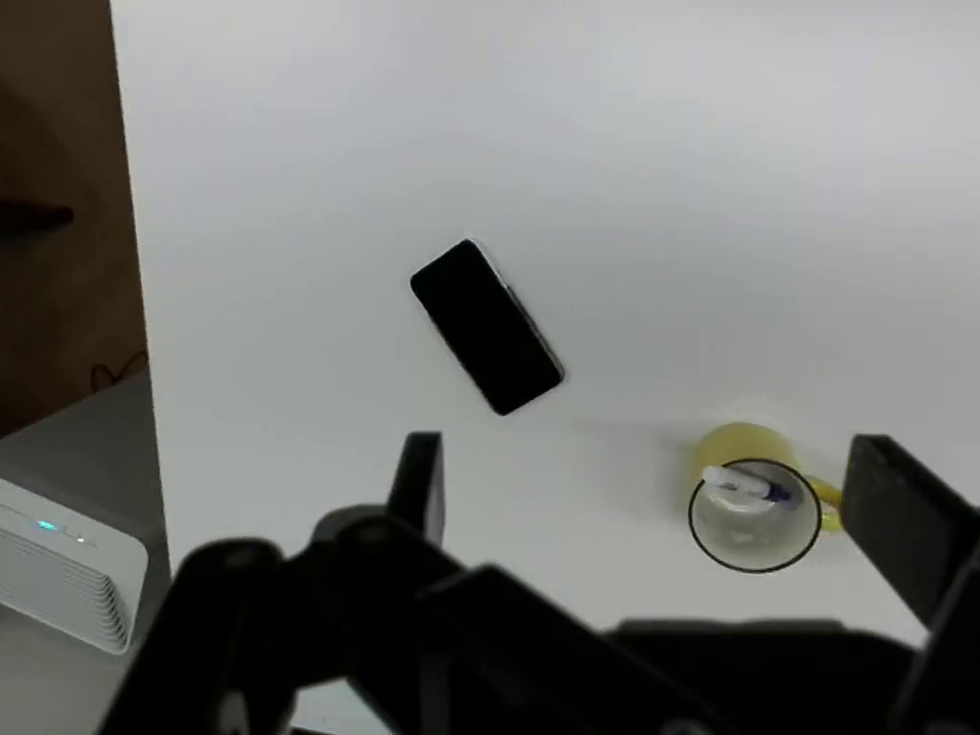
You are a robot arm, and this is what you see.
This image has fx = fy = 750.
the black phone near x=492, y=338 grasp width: 7.5 cm
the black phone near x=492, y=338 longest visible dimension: 14.6 cm
